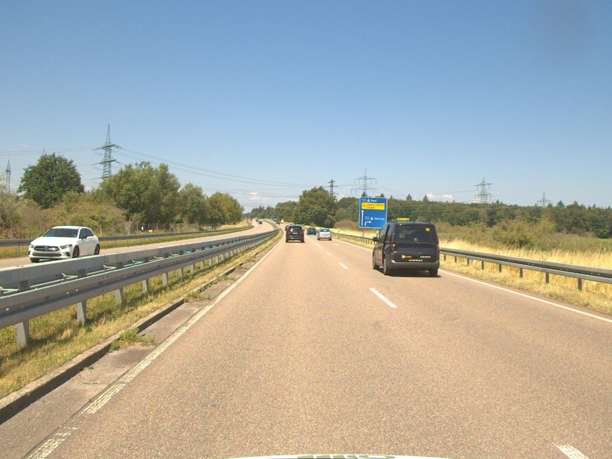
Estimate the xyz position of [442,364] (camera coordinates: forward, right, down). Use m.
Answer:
(7.05, 1.56, 1.47)

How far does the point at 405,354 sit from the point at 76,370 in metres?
3.75

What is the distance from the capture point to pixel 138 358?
7.15 metres

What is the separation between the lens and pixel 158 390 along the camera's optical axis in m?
5.75

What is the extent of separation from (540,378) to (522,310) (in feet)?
18.1

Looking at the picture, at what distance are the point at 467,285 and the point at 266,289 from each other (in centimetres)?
563

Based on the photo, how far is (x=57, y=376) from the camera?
19.6 feet

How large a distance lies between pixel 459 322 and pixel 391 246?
1033 centimetres

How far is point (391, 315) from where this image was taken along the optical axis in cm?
1081

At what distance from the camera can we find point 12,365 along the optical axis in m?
6.14

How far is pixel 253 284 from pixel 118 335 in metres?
8.25

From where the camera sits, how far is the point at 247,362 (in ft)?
23.0

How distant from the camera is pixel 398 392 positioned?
5853 millimetres

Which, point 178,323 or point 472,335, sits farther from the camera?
point 178,323

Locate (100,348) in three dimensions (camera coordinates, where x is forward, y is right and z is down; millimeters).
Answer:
(7179, -2375, 1312)

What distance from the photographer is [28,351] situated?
685 centimetres

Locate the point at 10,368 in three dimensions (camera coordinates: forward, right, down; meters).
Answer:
(6.11, -2.90, 1.30)

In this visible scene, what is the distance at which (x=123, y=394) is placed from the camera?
5.72m

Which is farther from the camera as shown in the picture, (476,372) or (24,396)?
(476,372)

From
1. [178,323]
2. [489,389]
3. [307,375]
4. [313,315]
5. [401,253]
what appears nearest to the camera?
[489,389]

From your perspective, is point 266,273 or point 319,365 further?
point 266,273

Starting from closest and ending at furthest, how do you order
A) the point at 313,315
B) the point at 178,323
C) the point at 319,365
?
1. the point at 319,365
2. the point at 178,323
3. the point at 313,315

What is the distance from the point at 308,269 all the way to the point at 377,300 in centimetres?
889
